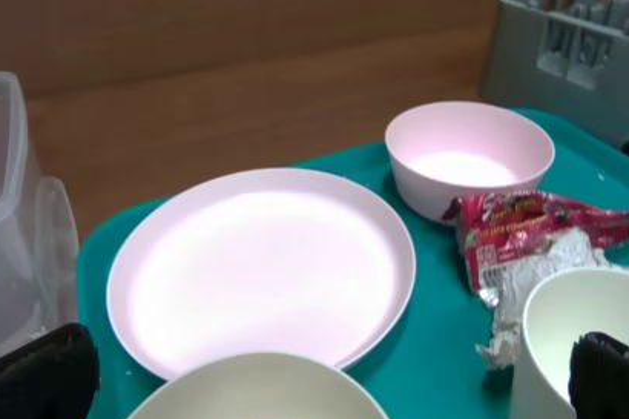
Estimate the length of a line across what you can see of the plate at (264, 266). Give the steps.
True size ≈ 18.4 cm
Opposite edges: (109, 280), (415, 261)
Size in the image = √((415 − 109)² + (280 − 261)²) = 307 px
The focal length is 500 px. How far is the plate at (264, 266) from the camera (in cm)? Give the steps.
Distance = focal length × true size ÷ size in the image = 500 × 18.4 ÷ 307 = 30.0 cm
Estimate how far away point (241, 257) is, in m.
0.332
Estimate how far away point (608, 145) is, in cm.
41.1
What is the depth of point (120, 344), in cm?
25.8
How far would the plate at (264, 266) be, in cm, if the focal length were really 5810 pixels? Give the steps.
Distance = focal length × true size ÷ size in the image = 5810 × 18.4 ÷ 307 = 348.2 cm
